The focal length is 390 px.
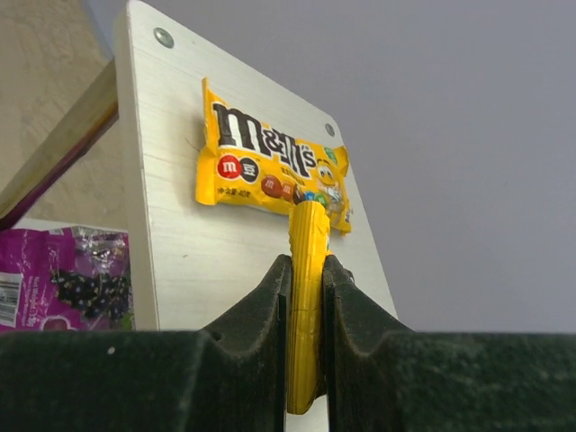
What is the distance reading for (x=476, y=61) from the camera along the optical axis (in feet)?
1.338

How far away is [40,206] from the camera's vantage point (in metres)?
0.482

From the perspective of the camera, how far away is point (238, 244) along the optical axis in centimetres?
19.3

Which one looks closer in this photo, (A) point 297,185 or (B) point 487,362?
(B) point 487,362

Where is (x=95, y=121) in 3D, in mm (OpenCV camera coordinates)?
(-120, -60, 253)

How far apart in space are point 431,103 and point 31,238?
16.47 inches

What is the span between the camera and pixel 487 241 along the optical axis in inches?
16.59

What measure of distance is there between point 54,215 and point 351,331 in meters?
0.511

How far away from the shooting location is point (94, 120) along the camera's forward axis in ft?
0.828

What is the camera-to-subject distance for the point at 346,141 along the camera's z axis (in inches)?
19.39

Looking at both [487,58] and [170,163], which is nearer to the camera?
[170,163]

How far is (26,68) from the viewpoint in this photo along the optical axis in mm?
544

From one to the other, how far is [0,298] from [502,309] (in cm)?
48.0

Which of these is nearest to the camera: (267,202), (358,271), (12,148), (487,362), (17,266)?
(487,362)

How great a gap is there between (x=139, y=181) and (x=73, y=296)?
0.776ft

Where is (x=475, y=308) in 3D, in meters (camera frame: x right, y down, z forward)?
(0.216, 0.106, 0.435)

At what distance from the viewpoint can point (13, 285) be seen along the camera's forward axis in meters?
0.327

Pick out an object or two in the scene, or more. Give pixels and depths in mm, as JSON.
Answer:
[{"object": "top board", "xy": [184, 261], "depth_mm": 165}]
